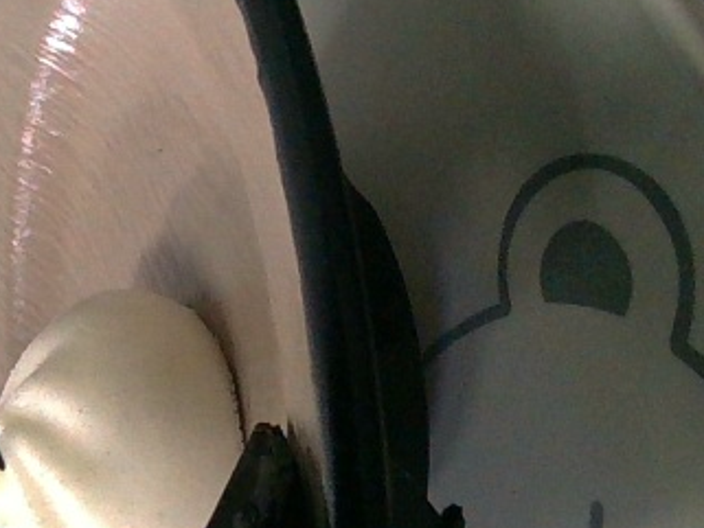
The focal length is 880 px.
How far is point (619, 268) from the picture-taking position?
0.399ft

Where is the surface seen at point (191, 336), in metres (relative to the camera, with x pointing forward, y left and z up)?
(0.145, 0.027, -0.012)

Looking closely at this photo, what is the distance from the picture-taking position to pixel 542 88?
13.2 centimetres

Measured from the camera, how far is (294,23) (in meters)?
0.07

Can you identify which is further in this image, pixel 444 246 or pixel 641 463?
pixel 444 246

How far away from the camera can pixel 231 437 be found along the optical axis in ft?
0.45

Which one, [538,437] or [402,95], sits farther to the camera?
[402,95]

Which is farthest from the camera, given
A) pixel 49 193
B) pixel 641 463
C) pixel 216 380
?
pixel 49 193

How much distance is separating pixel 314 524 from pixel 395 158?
3.80 inches

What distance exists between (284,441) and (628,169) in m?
0.06

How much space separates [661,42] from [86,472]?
3.91 inches

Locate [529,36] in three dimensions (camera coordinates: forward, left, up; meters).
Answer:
(0.133, -0.025, 0.033)

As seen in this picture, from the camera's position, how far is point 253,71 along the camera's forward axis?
0.08 m

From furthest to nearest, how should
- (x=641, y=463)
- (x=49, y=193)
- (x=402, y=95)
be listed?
(x=49, y=193)
(x=402, y=95)
(x=641, y=463)

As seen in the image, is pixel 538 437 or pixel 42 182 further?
pixel 42 182

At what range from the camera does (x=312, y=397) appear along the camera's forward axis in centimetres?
7.4

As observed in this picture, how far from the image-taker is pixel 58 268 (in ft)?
0.72

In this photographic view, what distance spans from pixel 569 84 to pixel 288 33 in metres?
0.06

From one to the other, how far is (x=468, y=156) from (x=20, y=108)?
12.0 cm

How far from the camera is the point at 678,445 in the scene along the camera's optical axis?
0.12 meters

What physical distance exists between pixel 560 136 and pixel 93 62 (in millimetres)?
97

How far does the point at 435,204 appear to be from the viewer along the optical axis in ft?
0.51

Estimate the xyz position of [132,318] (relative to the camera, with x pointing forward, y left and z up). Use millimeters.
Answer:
(144, 37, -9)
